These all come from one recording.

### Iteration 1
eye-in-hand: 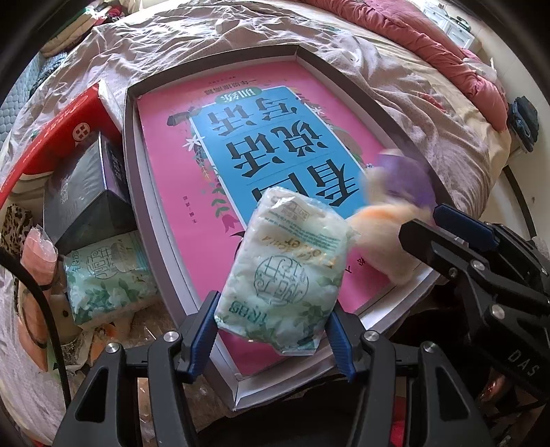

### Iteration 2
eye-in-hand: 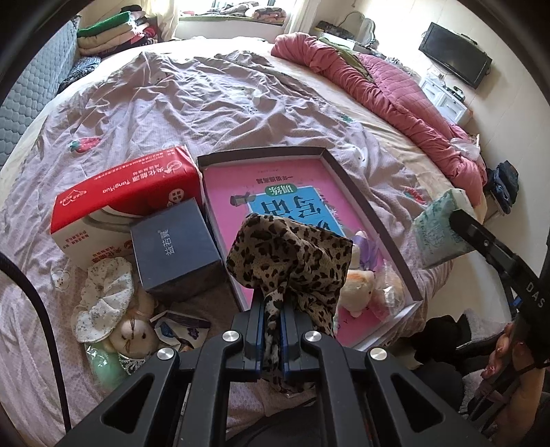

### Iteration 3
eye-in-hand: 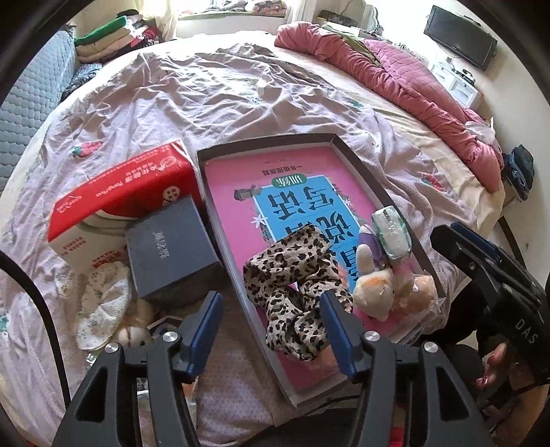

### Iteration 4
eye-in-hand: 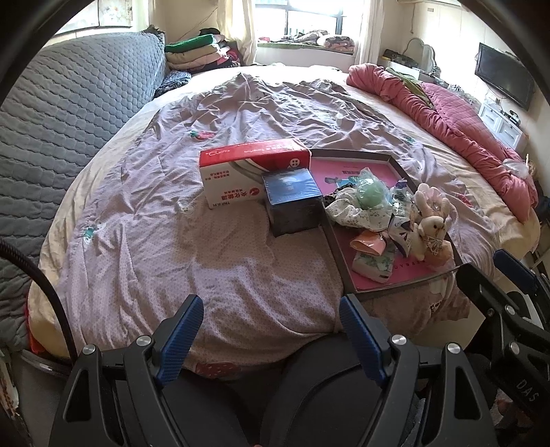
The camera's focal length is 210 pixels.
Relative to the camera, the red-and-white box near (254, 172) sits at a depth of 31 centimetres.
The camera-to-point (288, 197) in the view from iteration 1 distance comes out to 10 centimetres.
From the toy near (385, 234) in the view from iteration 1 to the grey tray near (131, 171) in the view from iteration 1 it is 17 centimetres.
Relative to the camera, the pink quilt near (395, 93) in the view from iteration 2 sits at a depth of 60 centimetres.
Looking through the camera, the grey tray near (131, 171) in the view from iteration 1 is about 12 centimetres away.
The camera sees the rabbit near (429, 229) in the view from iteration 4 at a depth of 24 centimetres.
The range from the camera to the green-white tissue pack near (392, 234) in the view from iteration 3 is 18 centimetres.
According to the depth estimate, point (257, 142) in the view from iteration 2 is 34 centimetres from the camera.
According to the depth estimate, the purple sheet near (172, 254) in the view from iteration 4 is 28 centimetres from the camera.
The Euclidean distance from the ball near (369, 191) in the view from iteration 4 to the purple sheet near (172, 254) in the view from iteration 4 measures 29 centimetres.
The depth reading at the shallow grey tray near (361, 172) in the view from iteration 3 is 29 centimetres.
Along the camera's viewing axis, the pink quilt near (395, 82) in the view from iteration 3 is 52 centimetres out.
